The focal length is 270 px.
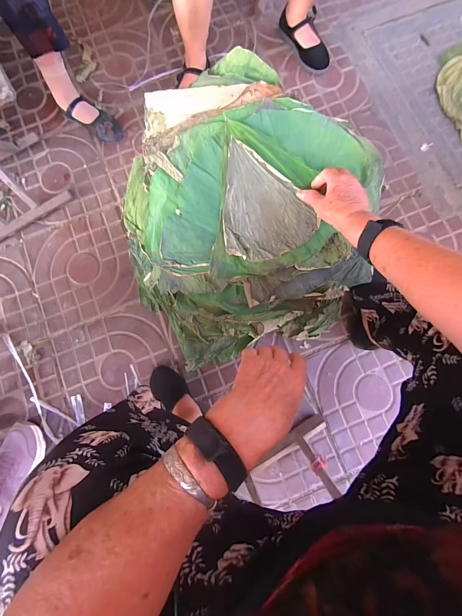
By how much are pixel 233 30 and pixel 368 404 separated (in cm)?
126.9

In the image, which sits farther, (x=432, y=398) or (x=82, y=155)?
(x=82, y=155)

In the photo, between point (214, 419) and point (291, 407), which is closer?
point (214, 419)

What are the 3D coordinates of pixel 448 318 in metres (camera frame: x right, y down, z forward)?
(0.222, 0.009, 0.284)

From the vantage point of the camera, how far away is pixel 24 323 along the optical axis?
2.529 feet

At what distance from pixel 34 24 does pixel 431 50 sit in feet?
3.961

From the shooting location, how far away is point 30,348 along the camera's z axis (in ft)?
2.504

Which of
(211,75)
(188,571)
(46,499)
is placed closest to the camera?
(46,499)

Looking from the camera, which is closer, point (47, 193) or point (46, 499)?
point (46, 499)

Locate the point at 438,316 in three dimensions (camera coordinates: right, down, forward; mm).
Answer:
(220, 8, 294)

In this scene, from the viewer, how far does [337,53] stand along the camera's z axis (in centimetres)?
86.6

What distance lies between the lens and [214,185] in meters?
0.498

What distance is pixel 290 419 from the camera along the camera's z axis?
28.3cm

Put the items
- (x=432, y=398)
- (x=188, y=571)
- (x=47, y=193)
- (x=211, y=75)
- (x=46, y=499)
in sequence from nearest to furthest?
(x=46, y=499) < (x=188, y=571) < (x=432, y=398) < (x=211, y=75) < (x=47, y=193)

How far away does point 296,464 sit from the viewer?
0.733 meters

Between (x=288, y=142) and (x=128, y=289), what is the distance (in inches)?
21.76

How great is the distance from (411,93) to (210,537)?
50.13 inches

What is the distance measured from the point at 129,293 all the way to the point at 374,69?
1091 mm

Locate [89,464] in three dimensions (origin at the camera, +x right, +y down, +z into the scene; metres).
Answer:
(-0.146, 0.159, 0.289)

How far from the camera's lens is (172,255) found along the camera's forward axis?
0.513 meters

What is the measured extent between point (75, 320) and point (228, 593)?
27.26 inches

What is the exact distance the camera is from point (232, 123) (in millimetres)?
480

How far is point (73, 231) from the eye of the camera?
79.7cm
